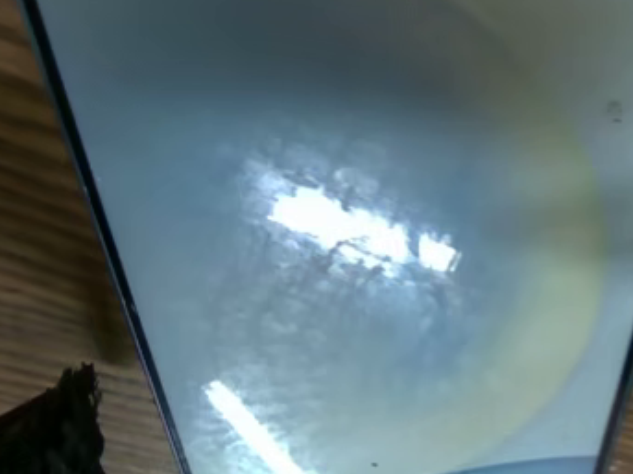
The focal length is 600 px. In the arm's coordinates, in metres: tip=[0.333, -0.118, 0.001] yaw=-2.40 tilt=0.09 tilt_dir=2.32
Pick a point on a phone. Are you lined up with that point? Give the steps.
Phone: pixel (382, 65)
Where the gripper would land: (381, 406)
Gap right in the picture ≈ 0.000 m
Gap up in the picture ≈ 0.057 m
Picture right, in the arm's axes = (cos(yaw), sin(yaw)) = (cos(-2.40), sin(-2.40)) = (-0.737, -0.675)
Picture up, in the arm's axes = (-sin(yaw), cos(yaw)) = (0.675, -0.737)
Move = gap right × picture right + gap up × picture up = 0.000 × (-0.737, -0.675) + 0.057 × (0.675, -0.737) = (0.038, -0.042) m
New position = tip + move = (0.333, -0.118) + (0.038, -0.042) = (0.371, -0.160) m
Distance to move = √(0.038² + (-0.042)²) = 0.057 m
Lined up (within 0.02 m)? 0.057 ≥ 0.02, so no
